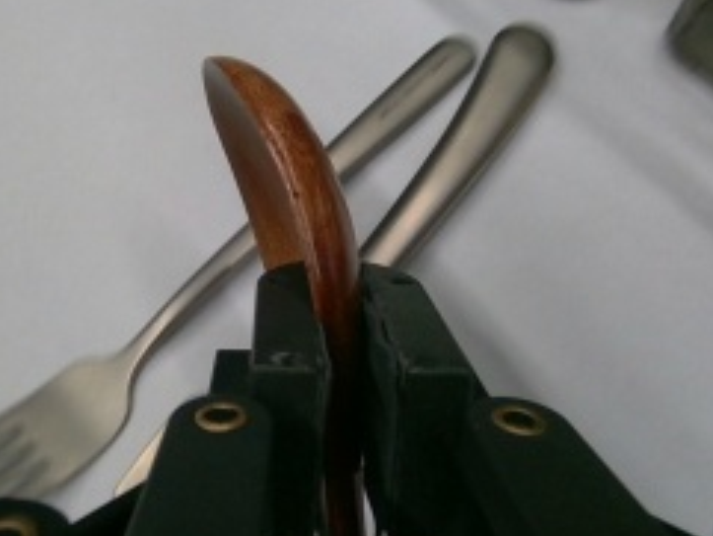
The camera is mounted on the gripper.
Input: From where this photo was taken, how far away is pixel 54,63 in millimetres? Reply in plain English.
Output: 200 mm.
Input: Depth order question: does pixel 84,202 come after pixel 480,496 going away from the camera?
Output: Yes
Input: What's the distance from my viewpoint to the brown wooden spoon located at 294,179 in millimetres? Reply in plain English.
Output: About 91 mm.
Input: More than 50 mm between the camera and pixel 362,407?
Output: Yes
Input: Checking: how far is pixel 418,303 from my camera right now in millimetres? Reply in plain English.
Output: About 89 mm.
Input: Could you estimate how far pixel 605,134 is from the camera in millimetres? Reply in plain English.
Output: Maybe 174 mm.
